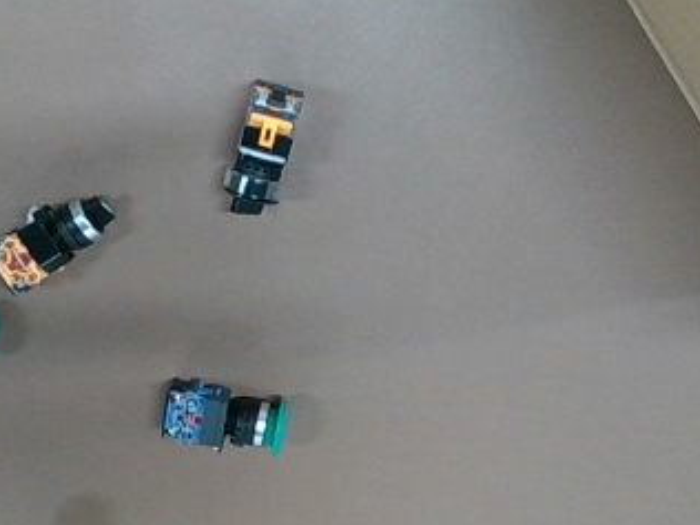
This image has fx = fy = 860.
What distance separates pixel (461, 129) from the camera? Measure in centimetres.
The camera is 53.1 centimetres from pixel (461, 129).
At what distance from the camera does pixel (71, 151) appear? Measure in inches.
I'd estimate 20.3 inches.
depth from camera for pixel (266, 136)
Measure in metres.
About 0.489 metres.
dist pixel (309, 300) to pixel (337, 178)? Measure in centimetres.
7.9 centimetres
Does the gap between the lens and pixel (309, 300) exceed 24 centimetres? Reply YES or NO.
YES
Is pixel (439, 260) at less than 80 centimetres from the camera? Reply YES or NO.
YES
